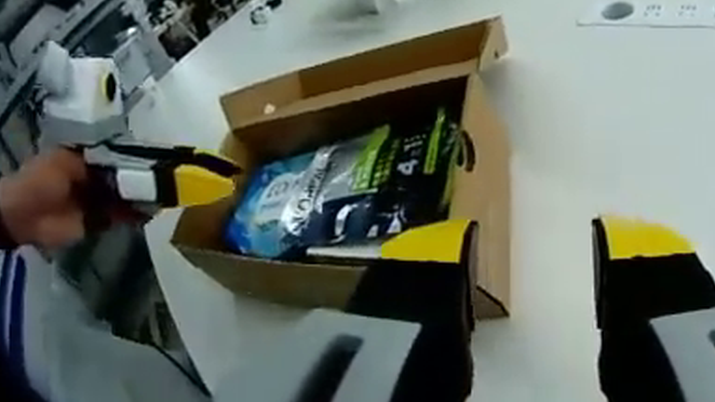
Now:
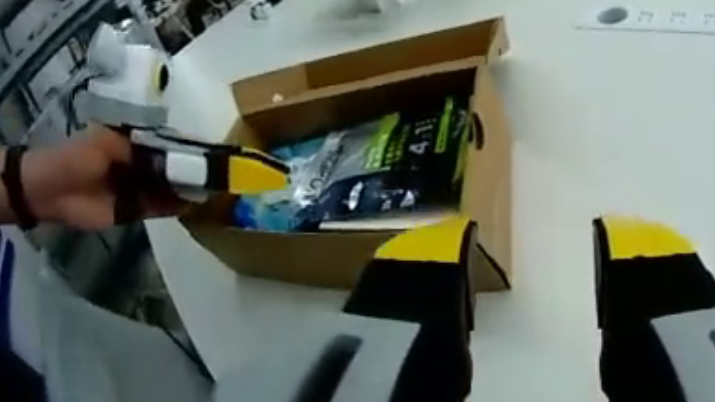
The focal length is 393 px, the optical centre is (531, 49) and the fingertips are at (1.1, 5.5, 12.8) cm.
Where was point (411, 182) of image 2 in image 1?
[398, 205]
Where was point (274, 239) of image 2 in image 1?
[264, 264]
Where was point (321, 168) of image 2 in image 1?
[309, 187]
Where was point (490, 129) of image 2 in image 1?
[481, 147]
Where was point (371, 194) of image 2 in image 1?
[357, 218]
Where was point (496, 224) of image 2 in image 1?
[489, 250]
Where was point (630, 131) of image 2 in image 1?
[636, 137]
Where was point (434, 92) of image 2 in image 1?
[426, 101]
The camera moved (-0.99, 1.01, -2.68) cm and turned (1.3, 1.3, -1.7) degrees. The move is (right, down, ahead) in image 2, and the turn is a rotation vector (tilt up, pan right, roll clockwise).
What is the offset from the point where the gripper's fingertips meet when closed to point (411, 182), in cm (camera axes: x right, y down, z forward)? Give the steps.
Match in image 1: (398, 205)
Lens distortion: too large to triangulate
Estimated depth ≈ 24.0 cm
Right of the camera ≈ -7.9 cm
Down from the camera ≈ 8.8 cm
Offset = (right, down, depth) − fingertips = (-7.9, 8.8, 24.0) − (1.1, 5.5, 12.8) = (-9.0, 3.3, 11.2) cm
Between the fingers? no
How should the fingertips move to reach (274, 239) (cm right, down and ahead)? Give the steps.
Match in image 1: (264, 264)
Lens distortion: too large to triangulate
Estimated depth ≈ 20.4 cm
Right of the camera ≈ -17.7 cm
Down from the camera ≈ 13.1 cm
Offset = (right, down, depth) − fingertips = (-17.7, 13.1, 20.4) − (1.1, 5.5, 12.8) = (-18.8, 7.6, 7.6) cm
Between the fingers? no
